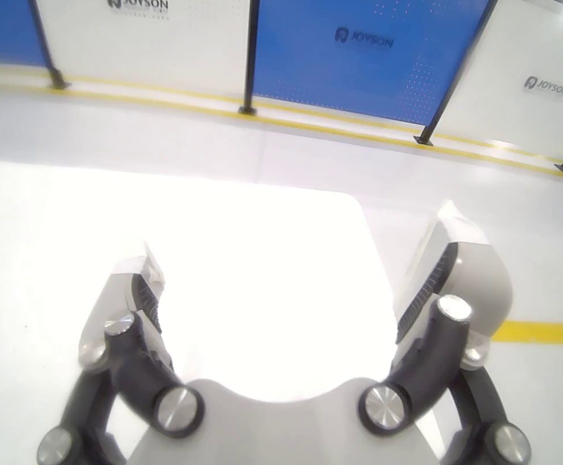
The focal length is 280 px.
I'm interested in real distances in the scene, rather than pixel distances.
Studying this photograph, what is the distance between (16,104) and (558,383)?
3298 mm

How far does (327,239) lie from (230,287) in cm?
15.5

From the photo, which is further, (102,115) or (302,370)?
(102,115)

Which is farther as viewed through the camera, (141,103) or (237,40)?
(141,103)

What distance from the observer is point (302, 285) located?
0.335 m

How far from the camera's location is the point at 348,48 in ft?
5.705

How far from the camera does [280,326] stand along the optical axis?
0.295 meters

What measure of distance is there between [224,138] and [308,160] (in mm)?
566

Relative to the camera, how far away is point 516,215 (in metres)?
1.654

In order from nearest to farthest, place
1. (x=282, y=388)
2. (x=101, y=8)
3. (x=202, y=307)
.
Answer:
1. (x=282, y=388)
2. (x=202, y=307)
3. (x=101, y=8)

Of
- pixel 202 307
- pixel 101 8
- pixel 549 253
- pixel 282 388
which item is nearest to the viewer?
pixel 282 388

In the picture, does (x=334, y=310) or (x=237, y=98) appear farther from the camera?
(x=237, y=98)

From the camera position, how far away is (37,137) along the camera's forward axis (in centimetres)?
153.9

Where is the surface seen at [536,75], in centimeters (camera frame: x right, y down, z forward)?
(182.9, -112.2, 174.0)

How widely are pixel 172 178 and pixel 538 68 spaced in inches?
101.93

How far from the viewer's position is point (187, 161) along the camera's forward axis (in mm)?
1552

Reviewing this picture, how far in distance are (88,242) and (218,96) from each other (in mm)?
1983

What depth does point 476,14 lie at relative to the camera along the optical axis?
1537mm

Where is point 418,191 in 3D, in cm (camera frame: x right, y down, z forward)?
(85.8, -25.5, 166.6)

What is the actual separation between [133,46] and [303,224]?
7.034 ft

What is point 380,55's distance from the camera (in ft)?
5.739

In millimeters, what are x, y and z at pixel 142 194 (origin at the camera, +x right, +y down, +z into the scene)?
(-207, -56, 413)

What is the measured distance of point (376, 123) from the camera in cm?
209.1
